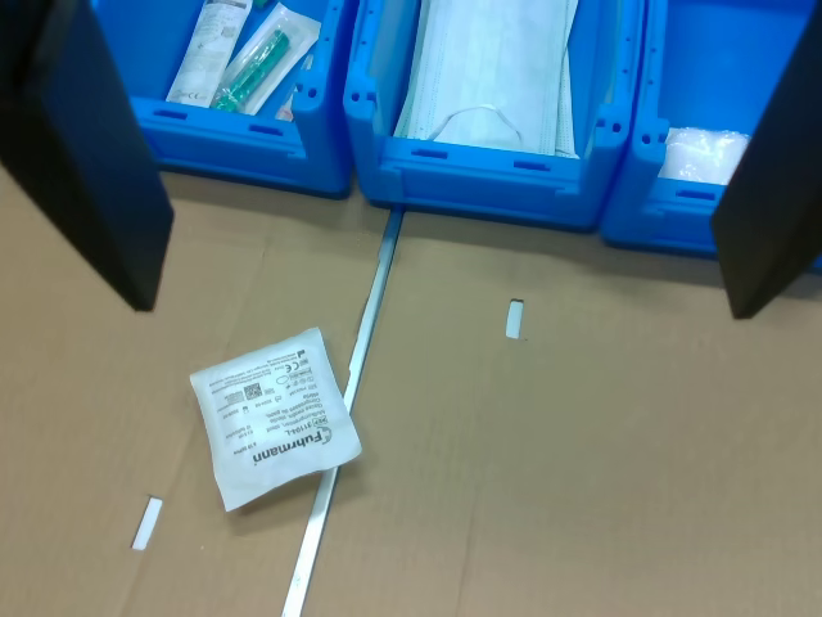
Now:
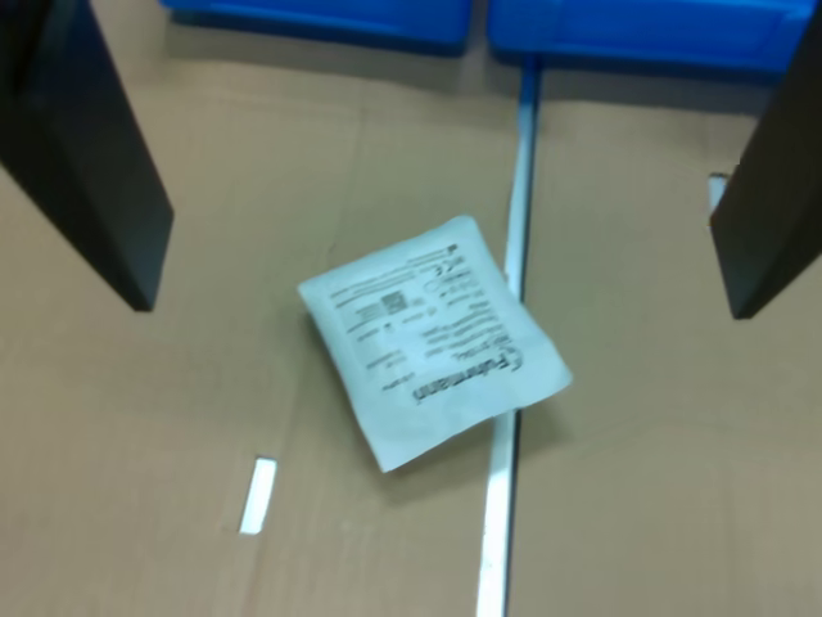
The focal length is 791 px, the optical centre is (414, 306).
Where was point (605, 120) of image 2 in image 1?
[444, 254]
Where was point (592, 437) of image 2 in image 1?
[387, 493]
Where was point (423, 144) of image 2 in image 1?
[306, 268]
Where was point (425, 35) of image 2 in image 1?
[315, 187]
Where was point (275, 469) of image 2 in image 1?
[161, 506]
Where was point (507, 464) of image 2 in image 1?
[324, 510]
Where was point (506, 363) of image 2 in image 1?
[320, 438]
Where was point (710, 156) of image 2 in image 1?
[514, 285]
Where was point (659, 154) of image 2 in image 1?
[478, 283]
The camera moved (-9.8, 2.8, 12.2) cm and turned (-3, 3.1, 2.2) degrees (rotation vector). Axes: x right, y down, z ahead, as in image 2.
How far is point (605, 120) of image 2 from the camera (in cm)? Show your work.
Same point in image 1: (444, 254)
Lens distortion: small
Corrected for the turn = (444, 254) rotated by (3, -3.1, -2.2) degrees = (398, 212)
Disparity in x = 398 − 605 = -207 px
Pixels from centre = 398 − 414 = -16 px
Depth = (focal length × move right − pixels from centre × move ahead) ÷ disparity = (791 × (-9.8) − (-16) × 12.2) ÷ (-207) = (-7751.8 − (-195.2)) ÷ (-207) = -7556.6 ÷ (-207) = 36.5 cm
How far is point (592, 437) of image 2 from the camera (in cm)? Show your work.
Same point in image 1: (387, 493)
Lens distortion: small
Corrected for the turn = (387, 493) rotated by (3, -3.1, -2.2) degrees = (351, 452)
Disparity in x = 351 − 592 = -241 px
Pixels from centre = 351 − 414 = -63 px
Depth = (focal length × move right − pixels from centre × move ahead) ÷ disparity = (791 × (-9.8) − (-63) × 12.2) ÷ (-241) = (-7751.8 − (-768.6)) ÷ (-241) = -6983.2 ÷ (-241) = 29.0 cm
